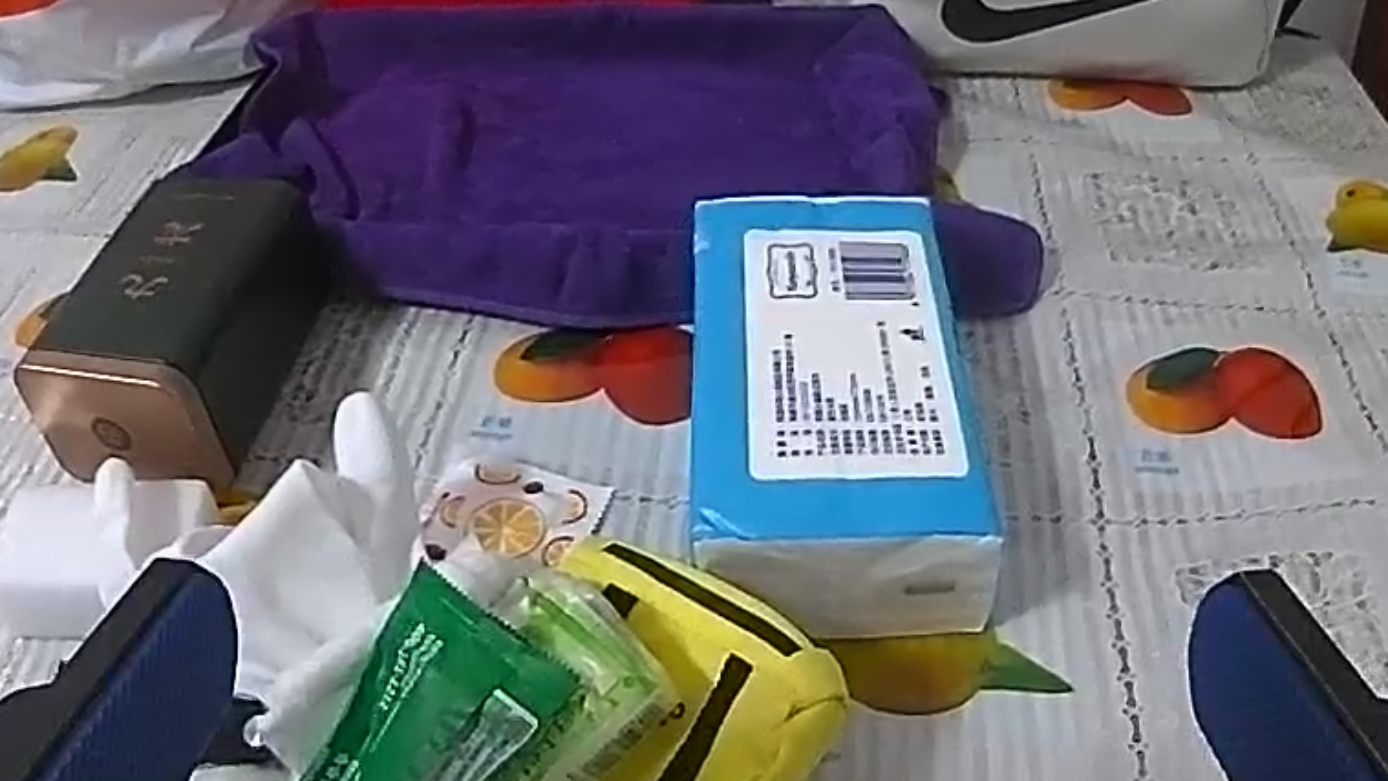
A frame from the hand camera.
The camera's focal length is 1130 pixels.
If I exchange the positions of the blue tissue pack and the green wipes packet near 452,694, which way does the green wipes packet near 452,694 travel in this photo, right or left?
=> Right
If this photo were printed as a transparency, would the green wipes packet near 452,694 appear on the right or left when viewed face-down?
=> Right
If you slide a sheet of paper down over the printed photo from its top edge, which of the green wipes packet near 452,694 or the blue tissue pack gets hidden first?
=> The blue tissue pack
